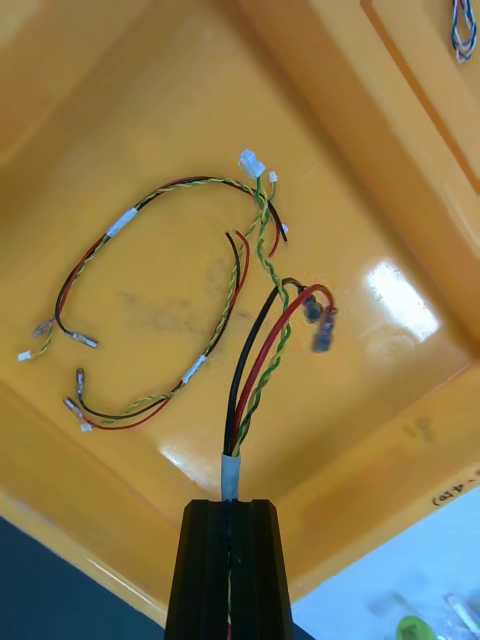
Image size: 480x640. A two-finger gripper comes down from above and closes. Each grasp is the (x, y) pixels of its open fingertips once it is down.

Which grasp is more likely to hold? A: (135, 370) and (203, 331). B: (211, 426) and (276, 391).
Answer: B

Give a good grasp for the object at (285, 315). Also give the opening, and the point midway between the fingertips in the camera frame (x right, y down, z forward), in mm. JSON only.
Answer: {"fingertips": [[212, 426], [373, 339]], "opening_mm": 79, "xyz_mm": [25, 28, 171]}

